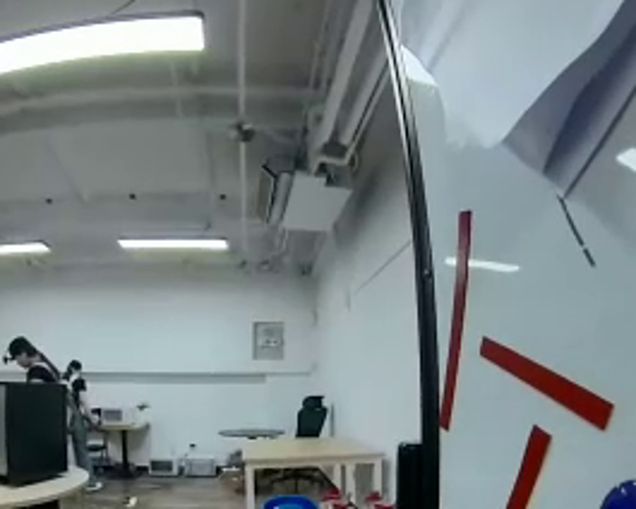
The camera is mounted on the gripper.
- Report the point-to-point distance between the spot at (390, 320) and the spot at (37, 178).
[1] 3.98 m
[2] 1.79 m
[3] 2.66 m
- 1
- If I'm looking through this camera, how far away is the spot at (164, 162)?
[1] 7.76 m
[2] 16.96 m
[3] 3.55 m
[4] 1.63 m
- 3
- Need depth of the spot at (390, 320) from the camera.
[1] 8.34 m
[2] 4.67 m
[3] 2.62 m
[4] 14.87 m
- 3
- ok so the spot at (207, 265) and the spot at (238, 435), which one is further away from the camera in this shot
[1] the spot at (207, 265)
[2] the spot at (238, 435)
- 1
